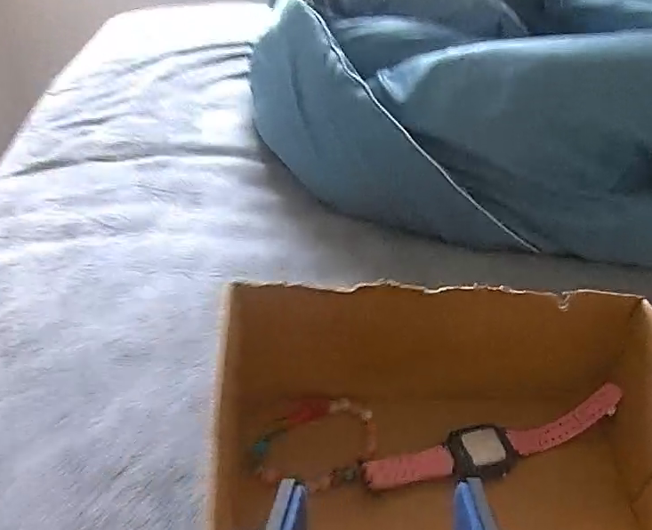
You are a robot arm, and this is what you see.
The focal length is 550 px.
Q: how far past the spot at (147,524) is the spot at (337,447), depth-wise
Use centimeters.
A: 6.3 centimeters
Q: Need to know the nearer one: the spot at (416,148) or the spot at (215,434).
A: The spot at (215,434)
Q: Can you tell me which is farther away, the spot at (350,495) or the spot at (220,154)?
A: The spot at (220,154)
